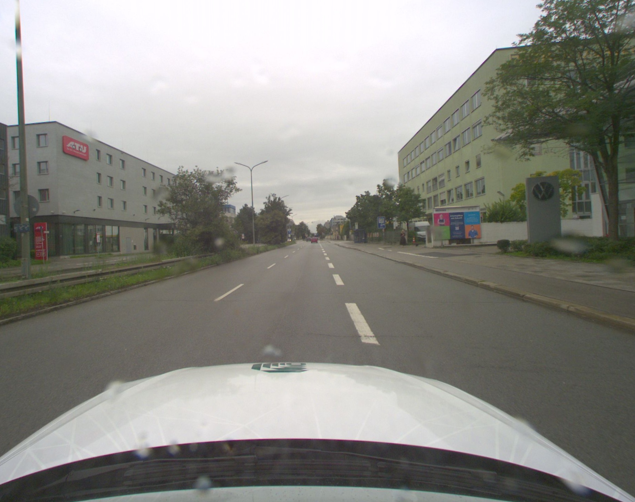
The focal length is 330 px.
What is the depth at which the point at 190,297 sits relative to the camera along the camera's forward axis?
836 cm

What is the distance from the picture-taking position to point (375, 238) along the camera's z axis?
5248 centimetres

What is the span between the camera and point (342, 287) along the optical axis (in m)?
10.3

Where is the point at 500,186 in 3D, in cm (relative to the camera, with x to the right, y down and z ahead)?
(1823, -656, 3633)

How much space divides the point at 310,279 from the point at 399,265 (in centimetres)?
720

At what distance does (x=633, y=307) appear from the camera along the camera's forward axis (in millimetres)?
6859

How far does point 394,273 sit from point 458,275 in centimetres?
241

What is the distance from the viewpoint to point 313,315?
6574 millimetres

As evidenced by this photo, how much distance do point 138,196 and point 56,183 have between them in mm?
17311

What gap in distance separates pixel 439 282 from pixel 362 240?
50.5 m

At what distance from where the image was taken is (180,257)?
51.0 ft

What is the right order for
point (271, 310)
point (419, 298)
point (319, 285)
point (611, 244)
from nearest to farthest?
1. point (271, 310)
2. point (419, 298)
3. point (319, 285)
4. point (611, 244)

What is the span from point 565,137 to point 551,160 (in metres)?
24.1

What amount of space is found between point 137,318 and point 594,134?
51.2 ft

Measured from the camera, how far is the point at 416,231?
39.1 meters

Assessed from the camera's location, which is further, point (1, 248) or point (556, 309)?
point (1, 248)

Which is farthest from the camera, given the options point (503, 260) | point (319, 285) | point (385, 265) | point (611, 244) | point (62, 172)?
point (62, 172)

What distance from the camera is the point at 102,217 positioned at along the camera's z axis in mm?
41553

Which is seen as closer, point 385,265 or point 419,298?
point 419,298

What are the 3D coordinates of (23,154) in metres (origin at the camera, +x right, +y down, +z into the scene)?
(-7.35, -2.38, 7.35)

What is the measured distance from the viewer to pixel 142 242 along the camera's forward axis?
51.7 m

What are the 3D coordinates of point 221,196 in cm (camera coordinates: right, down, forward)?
(-580, -320, 1922)

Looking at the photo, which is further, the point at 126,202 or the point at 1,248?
the point at 126,202
